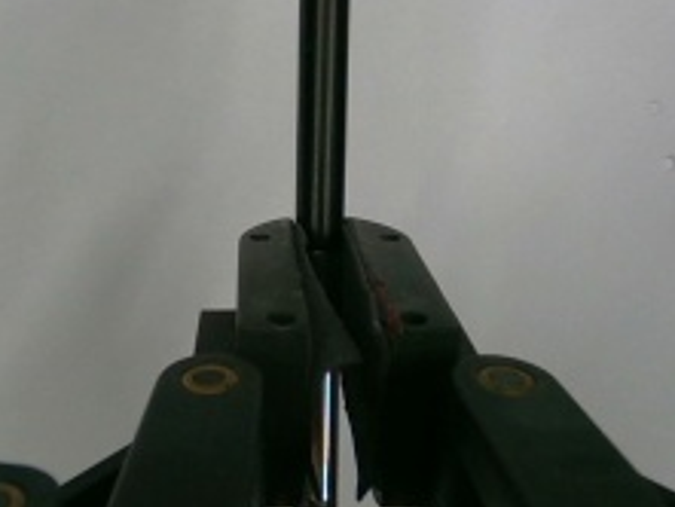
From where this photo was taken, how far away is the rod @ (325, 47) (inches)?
3.7
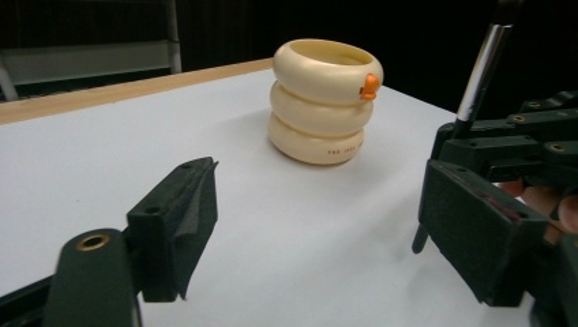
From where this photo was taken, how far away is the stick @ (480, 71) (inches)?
4.9
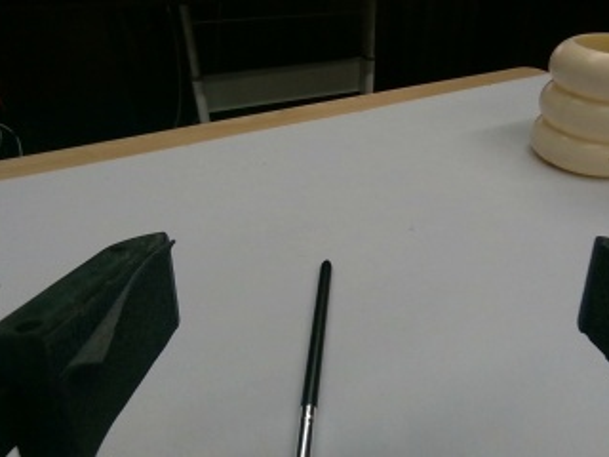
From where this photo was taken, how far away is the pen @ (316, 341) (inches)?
8.5
